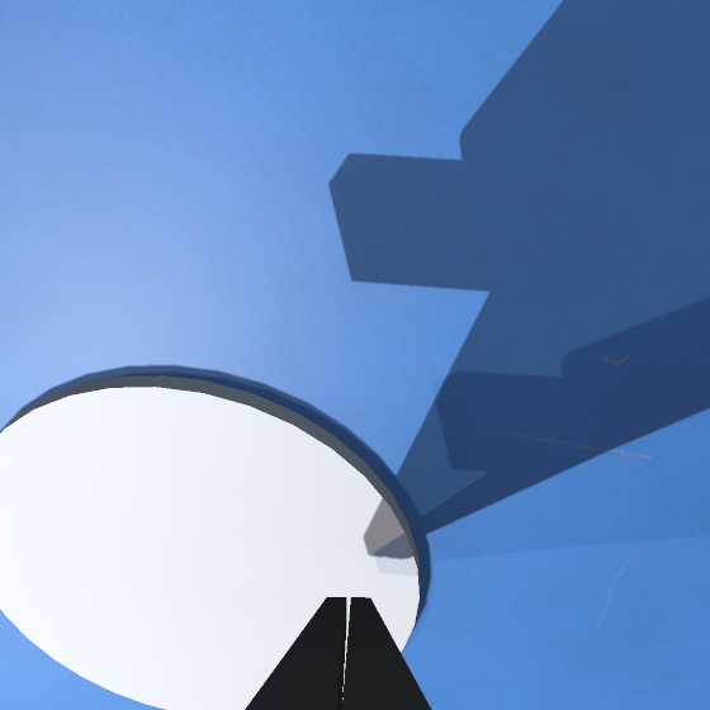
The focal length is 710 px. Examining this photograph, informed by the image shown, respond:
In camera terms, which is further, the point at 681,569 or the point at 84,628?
the point at 84,628

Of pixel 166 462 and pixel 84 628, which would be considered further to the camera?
pixel 84 628

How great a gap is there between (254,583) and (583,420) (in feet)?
0.257

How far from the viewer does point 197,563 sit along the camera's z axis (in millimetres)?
154

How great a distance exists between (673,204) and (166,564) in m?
0.122

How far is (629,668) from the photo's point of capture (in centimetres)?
16.2

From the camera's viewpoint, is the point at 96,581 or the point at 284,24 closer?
the point at 284,24

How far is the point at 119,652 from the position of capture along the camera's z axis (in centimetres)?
17.3

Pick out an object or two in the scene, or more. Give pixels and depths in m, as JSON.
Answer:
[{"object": "coaster", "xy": [188, 536], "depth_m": 0.150}]

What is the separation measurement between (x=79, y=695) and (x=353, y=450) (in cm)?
11.5

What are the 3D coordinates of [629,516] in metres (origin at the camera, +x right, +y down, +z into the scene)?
(0.054, 0.032, 0.140)

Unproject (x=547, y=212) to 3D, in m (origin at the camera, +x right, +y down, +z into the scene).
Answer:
(0.030, -0.022, 0.111)

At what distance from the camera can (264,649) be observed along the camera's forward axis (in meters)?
0.166

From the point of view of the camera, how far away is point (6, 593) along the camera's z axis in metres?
0.166

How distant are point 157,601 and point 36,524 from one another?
0.032m

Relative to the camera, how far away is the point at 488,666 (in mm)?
167

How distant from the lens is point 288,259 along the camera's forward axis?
120 millimetres

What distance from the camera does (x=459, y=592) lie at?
156 millimetres
